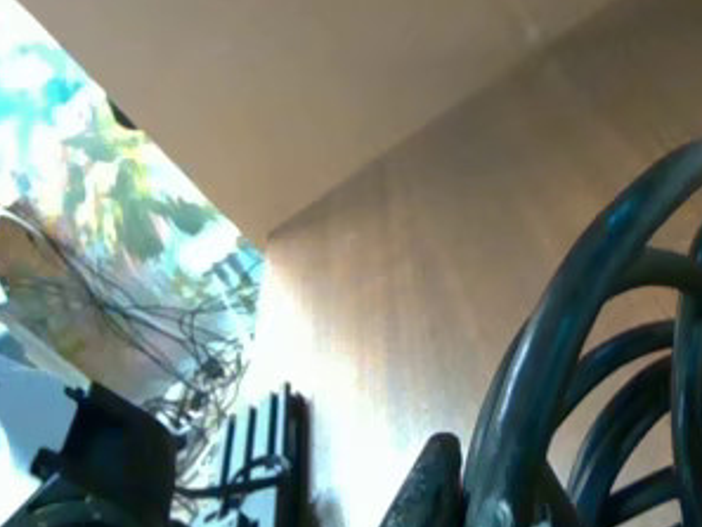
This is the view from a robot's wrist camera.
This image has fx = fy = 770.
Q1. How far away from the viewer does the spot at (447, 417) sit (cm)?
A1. 48.5 cm

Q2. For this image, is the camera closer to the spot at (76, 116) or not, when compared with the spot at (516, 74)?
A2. no

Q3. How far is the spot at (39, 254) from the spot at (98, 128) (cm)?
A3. 42.4 cm

